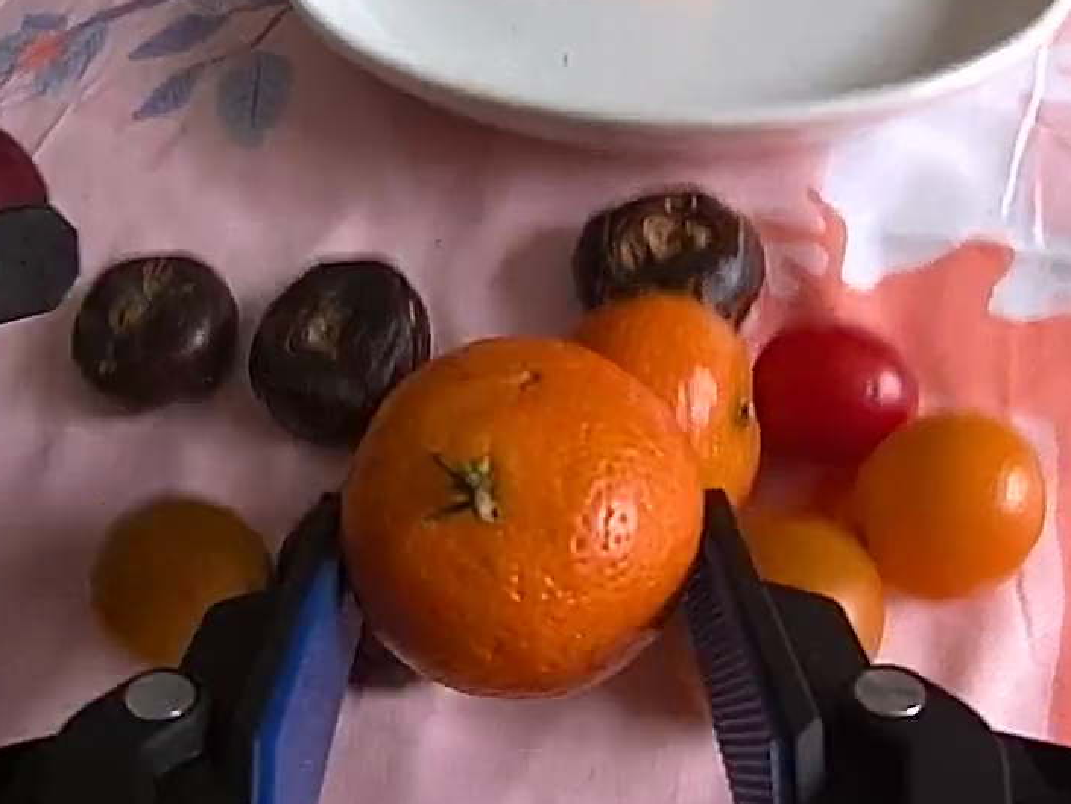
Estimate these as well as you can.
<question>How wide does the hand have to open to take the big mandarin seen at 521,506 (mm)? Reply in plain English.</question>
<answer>The width across the big mandarin seen at 521,506 works out to 39 mm.</answer>
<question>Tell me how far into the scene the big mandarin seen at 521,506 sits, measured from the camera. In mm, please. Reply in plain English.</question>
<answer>The big mandarin seen at 521,506 lies at roughly 95 mm from the camera.</answer>
